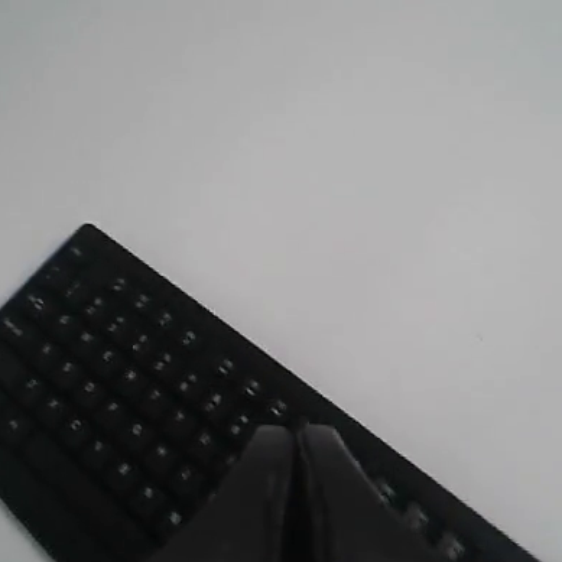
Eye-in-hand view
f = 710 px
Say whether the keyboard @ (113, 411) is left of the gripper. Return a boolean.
True
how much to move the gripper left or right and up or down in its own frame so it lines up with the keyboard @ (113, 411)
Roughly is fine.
Left: 9 centimeters / down: 11 centimeters.
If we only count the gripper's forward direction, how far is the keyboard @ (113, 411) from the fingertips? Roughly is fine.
24 centimeters.
